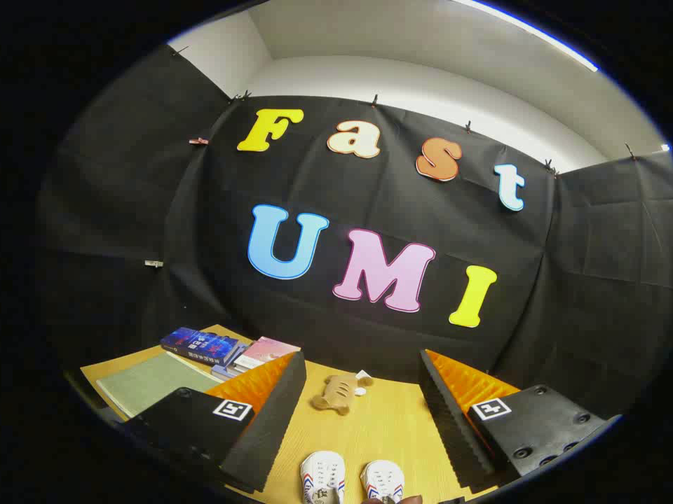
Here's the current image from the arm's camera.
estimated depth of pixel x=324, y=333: 91.7 centimetres
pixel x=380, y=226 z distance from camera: 93.4 centimetres
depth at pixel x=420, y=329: 85.7 centimetres
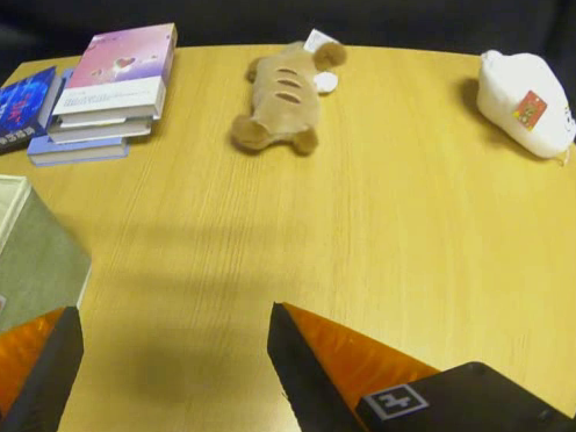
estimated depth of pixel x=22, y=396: 7.2 centimetres
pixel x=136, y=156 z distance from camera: 38.7 centimetres
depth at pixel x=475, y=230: 32.5 centimetres
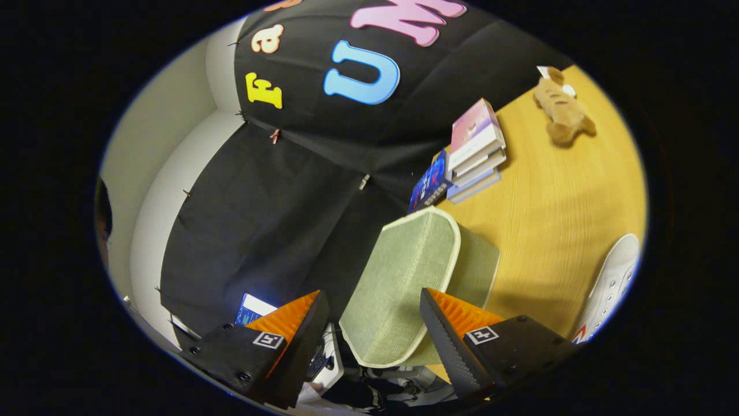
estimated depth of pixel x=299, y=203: 115.2 centimetres
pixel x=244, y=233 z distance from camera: 99.9 centimetres
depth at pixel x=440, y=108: 60.9 centimetres
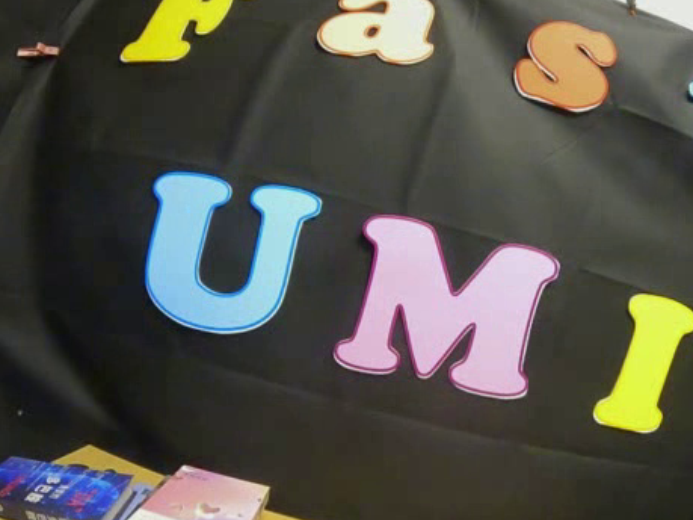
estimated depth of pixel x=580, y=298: 84.5 centimetres
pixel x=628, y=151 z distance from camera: 87.6 centimetres
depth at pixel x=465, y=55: 96.4 centimetres
